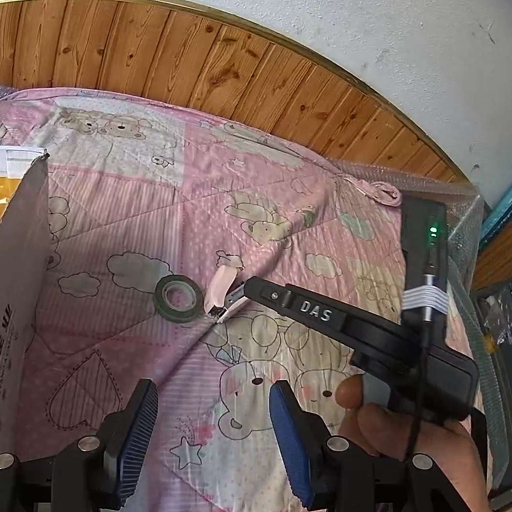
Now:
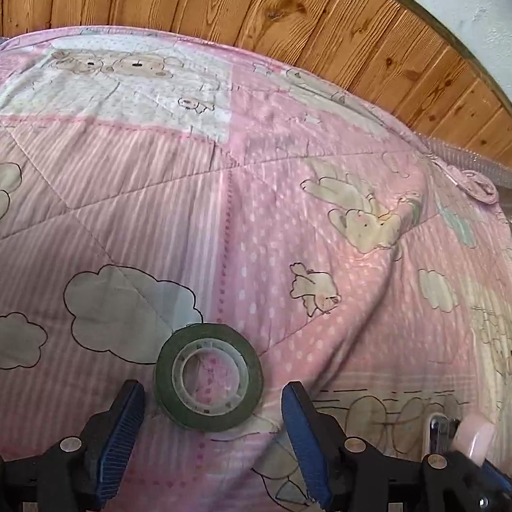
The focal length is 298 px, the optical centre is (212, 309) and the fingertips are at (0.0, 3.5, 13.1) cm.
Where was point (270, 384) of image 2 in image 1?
[208, 303]
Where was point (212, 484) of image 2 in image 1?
[182, 346]
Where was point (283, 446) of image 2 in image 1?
[216, 332]
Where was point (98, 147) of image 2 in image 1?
[110, 191]
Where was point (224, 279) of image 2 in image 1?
[182, 258]
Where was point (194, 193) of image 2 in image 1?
[165, 217]
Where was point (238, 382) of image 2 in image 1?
[192, 300]
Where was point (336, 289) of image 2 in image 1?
[242, 263]
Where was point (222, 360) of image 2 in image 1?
[184, 290]
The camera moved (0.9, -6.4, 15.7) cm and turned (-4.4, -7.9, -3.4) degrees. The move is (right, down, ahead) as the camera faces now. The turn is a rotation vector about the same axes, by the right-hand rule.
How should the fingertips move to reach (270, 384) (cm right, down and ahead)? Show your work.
Match in image 1: (208, 303)
Lens distortion: small
With the camera's turn undone = (208, 303) rotated by (4.4, 7.9, 3.4) degrees = (250, 281)
Disparity in y = 281 − 384 = -103 px
Pixels from centre = 281 − 309 = -28 px
Depth = (focal length × move down − pixels from centre × move ahead) ÷ disparity = (298 × (-6.4) − (-28) × 15.7) ÷ (-103) = (-1907.2 − (-439.6)) ÷ (-103) = -1467.6 ÷ (-103) = 14.2 cm
Right of the camera ≈ 2.9 cm
Down from the camera ≈ 3.7 cm
Offset = (right, down, depth) − fingertips = (2.9, 3.7, 14.2) − (0.0, 3.5, 13.1) = (2.9, 0.2, 1.1) cm
Between the fingers? maybe
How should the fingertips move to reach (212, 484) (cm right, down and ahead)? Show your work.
Match in image 1: (182, 346)
Lens distortion: too large to triangulate
Depth ≈ 11.1 cm
Right of the camera ≈ 0.0 cm
Down from the camera ≈ 7.5 cm
Offset = (right, down, depth) − fingertips = (0.0, 7.5, 11.1) − (0.0, 3.5, 13.1) = (0.0, 4.0, -2.0) cm
Between the fingers? no
